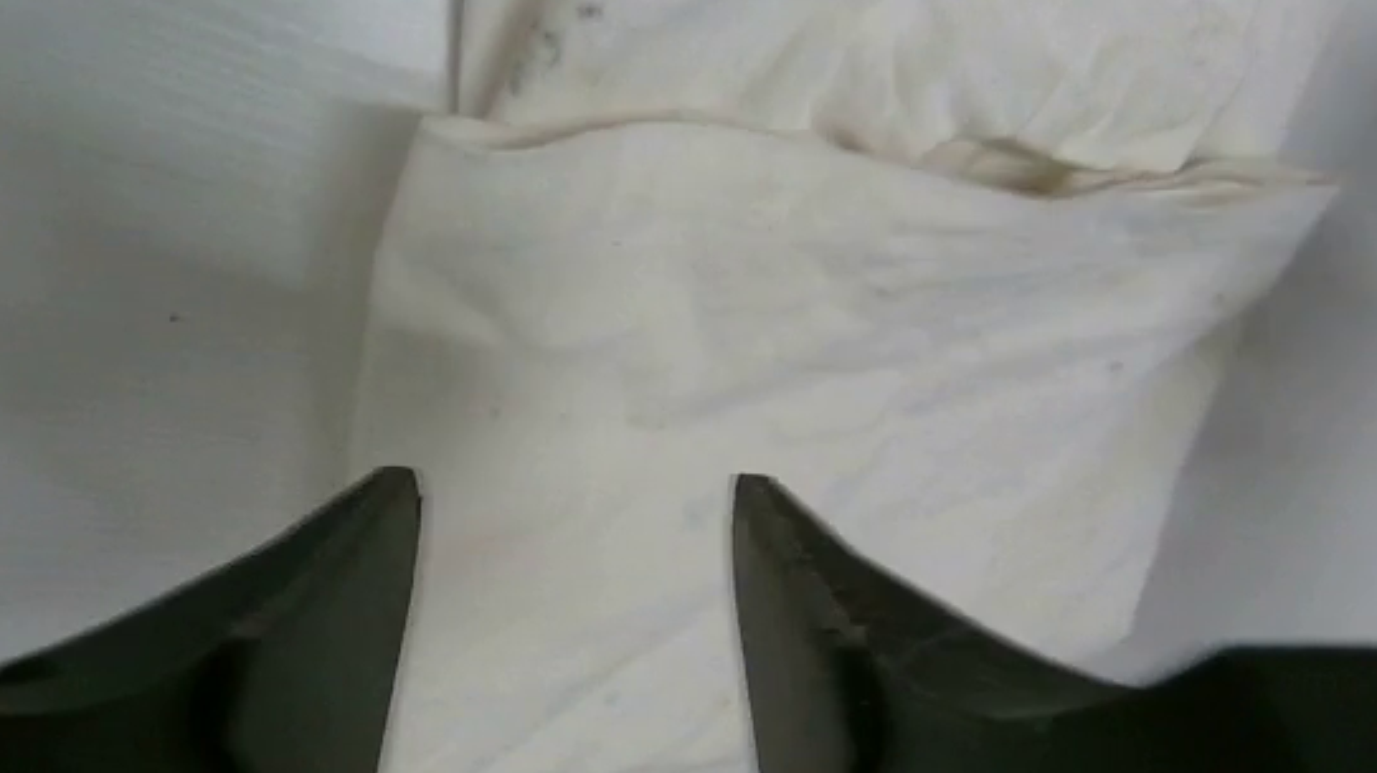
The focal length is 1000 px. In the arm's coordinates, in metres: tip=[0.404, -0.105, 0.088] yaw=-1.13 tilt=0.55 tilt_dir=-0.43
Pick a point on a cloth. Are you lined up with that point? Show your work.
Cloth: at (855, 181)
Where the gripper would land: (428, 292)
Gap right in the image ≈ 0.105 m
Gap up in the image ≈ 0.009 m
Image right, in the arm's axes = (cos(yaw), sin(yaw)) = (cos(-1.13), sin(-1.13)) = (0.427, -0.904)
Image up, in the arm's axes = (-sin(yaw), cos(yaw)) = (0.904, 0.427)
Move = gap right × image right + gap up × image up = 0.105 × (0.427, -0.904) + 0.009 × (0.904, 0.427) = (0.053, -0.091) m
New position = tip + move = (0.404, -0.105) + (0.053, -0.091) = (0.457, -0.196) m
Distance to move = √(0.053² + (-0.091)²) = 0.105 m
Lined up (within 0.02 m)? 0.105 ≥ 0.02, so no
